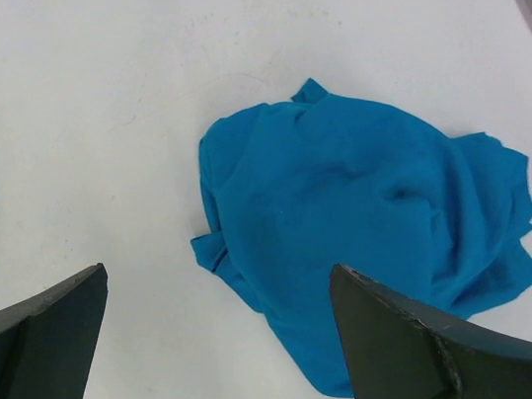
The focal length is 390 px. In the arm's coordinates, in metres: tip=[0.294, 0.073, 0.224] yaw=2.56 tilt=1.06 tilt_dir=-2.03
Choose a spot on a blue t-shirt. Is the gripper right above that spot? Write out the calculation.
Blue t-shirt: at (374, 217)
Where the gripper would land: (261, 282)
Error right in the picture ≈ 0.078 m
Error up in the picture ≈ 0.040 m
Picture right, in the arm's axes = (cos(yaw), sin(yaw)) = (cos(2.56), sin(2.56)) = (-0.836, 0.549)
Picture up, in the arm's axes = (-sin(yaw), cos(yaw)) = (-0.549, -0.836)
Move = error right × picture right + error up × picture up = 0.078 × (-0.836, 0.549) + 0.040 × (-0.549, -0.836) = (-0.087, 0.009) m
Target = tip + move = (0.294, 0.073) + (-0.087, 0.009) = (0.207, 0.082) m
Length of the move = √((-0.087)² + 0.009²) = 0.087 m
Lined up (within 0.02 m)? 0.087 ≥ 0.02, so no
